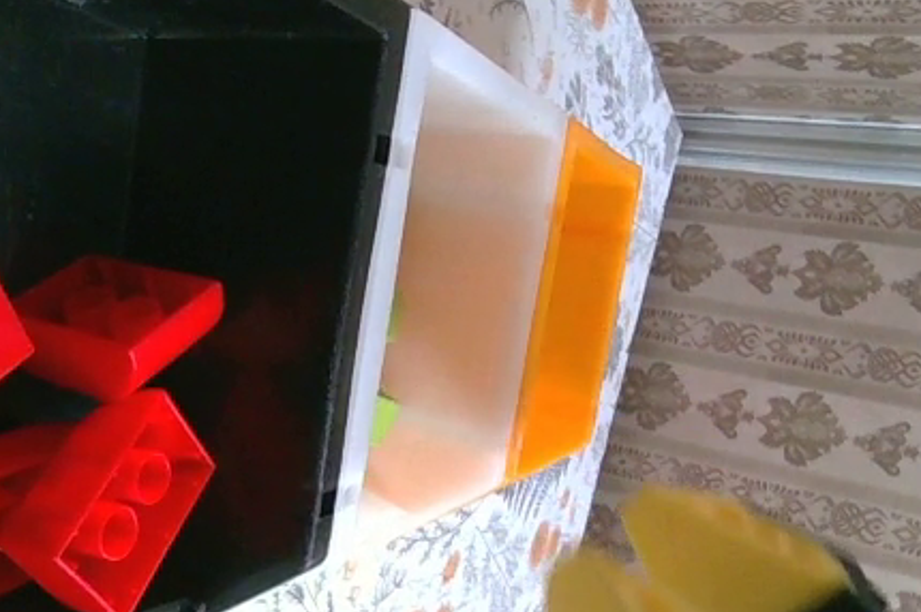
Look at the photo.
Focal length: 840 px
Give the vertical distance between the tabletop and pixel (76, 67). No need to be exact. 0 centimeters
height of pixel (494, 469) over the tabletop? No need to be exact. 8 centimeters
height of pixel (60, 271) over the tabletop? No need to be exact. 0 centimeters
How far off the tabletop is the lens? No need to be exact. 19 centimeters
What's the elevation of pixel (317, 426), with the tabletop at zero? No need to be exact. 8 centimeters
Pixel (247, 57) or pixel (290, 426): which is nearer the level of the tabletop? pixel (247, 57)
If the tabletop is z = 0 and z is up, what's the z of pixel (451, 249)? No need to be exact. 5 centimeters
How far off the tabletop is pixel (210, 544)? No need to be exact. 5 centimeters
